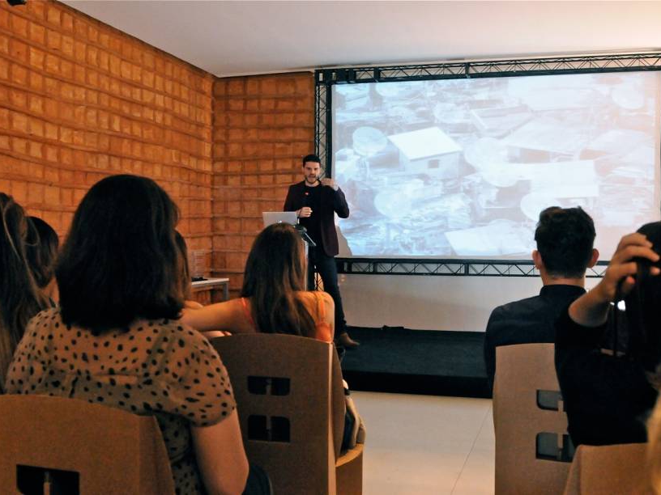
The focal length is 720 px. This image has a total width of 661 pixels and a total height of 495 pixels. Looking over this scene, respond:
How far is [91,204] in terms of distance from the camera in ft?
4.48

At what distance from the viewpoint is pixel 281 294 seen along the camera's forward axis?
231cm

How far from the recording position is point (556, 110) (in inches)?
271

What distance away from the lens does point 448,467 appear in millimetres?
3494

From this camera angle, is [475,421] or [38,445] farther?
[475,421]

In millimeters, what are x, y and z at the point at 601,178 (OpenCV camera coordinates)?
(2530, -647, 6796)

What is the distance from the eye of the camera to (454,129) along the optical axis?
7087 millimetres

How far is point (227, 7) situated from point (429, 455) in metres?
3.61

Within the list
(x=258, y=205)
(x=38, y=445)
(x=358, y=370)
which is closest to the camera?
(x=38, y=445)

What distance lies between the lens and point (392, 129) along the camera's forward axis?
285 inches

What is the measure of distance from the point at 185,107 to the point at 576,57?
382 cm

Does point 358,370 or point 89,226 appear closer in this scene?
point 89,226

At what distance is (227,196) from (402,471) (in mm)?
4850

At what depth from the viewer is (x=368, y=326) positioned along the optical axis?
750 centimetres

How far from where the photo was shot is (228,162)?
777cm

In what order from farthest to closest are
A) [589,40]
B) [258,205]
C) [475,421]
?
[258,205] → [589,40] → [475,421]

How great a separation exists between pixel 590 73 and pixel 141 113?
13.7 feet

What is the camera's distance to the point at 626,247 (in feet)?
3.26

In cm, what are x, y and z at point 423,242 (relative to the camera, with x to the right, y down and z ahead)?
(92, -5, 716)

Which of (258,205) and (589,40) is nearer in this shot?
(589,40)

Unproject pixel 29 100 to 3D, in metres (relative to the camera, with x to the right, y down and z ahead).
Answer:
(-2.14, -1.04, 5.10)

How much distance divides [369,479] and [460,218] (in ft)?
13.5

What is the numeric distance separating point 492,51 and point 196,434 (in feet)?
20.1
